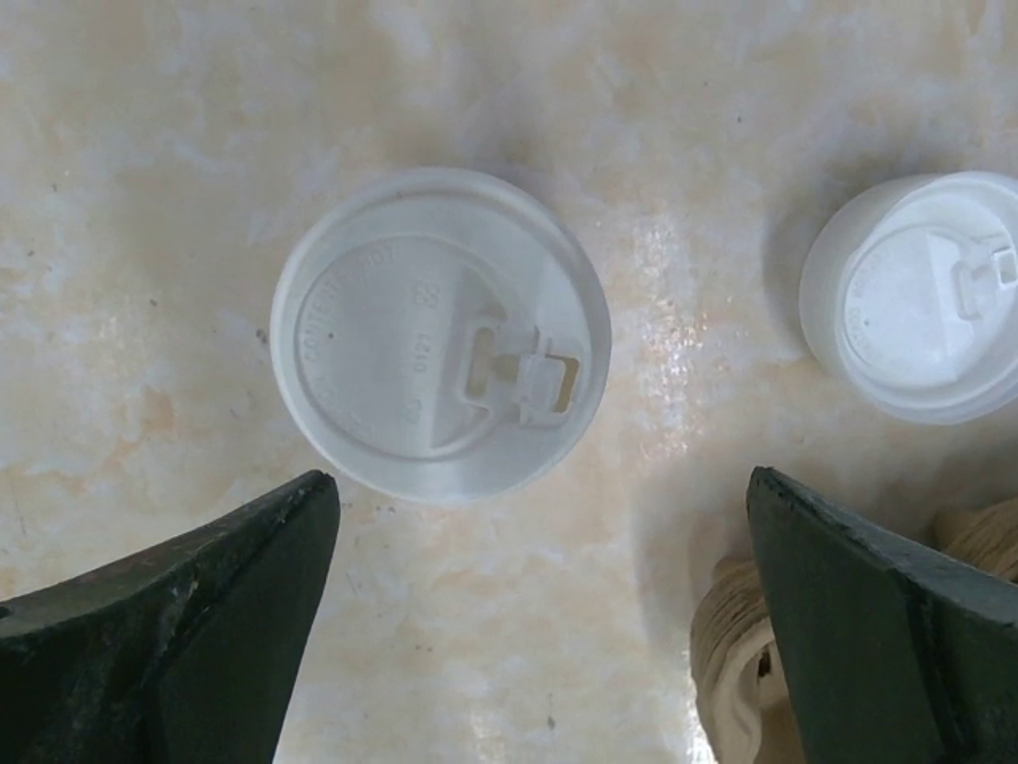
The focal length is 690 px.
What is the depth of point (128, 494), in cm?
30.2
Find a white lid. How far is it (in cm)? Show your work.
Pixel: (439, 322)
Endpoints: (323, 221), (559, 457)
Apparent size = √((559 − 323)² + (457 − 221)²) = 334 px
True size ≈ 8.4 cm
Distance = focal length × true size ÷ apparent size = 690 × 8.4 ÷ 334 = 17.4 cm
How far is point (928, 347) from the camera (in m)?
0.266
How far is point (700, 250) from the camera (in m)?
0.288
